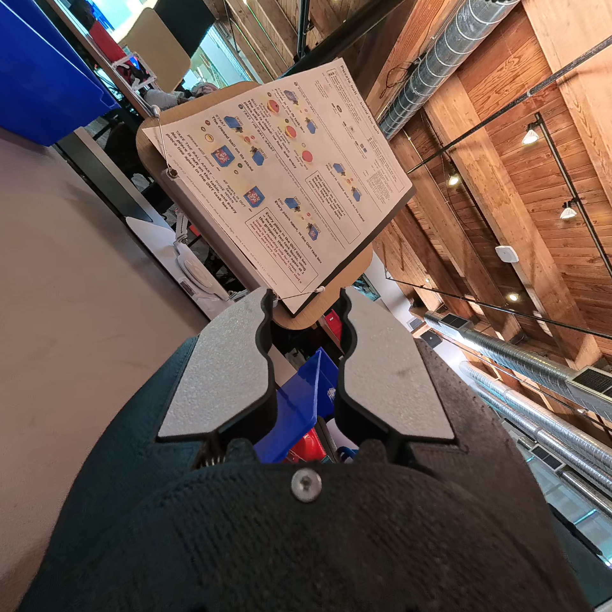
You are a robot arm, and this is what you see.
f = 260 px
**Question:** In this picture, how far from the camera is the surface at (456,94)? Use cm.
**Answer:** 278 cm

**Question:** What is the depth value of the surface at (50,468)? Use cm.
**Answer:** 12 cm

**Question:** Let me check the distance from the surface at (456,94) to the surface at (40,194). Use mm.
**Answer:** 3831 mm

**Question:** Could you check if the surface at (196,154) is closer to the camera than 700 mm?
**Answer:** Yep

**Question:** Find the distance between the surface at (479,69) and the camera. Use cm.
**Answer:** 253 cm

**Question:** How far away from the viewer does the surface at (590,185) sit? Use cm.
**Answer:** 239 cm

